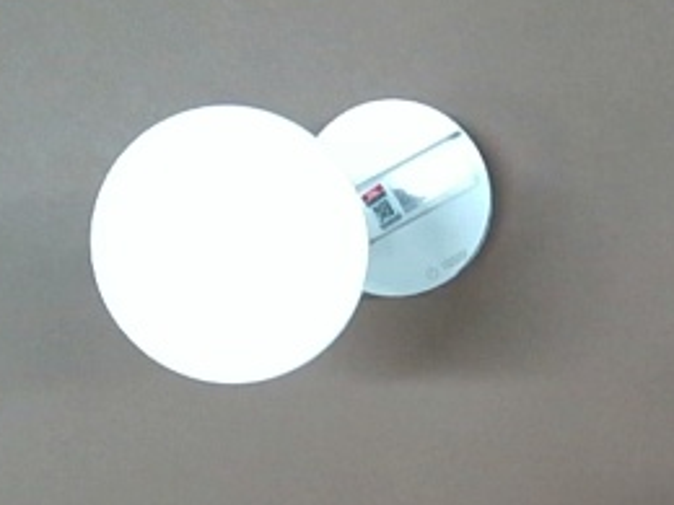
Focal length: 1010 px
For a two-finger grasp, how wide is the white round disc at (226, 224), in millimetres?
Approximately 116 mm

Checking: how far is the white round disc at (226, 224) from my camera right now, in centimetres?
Approximately 42.7 cm

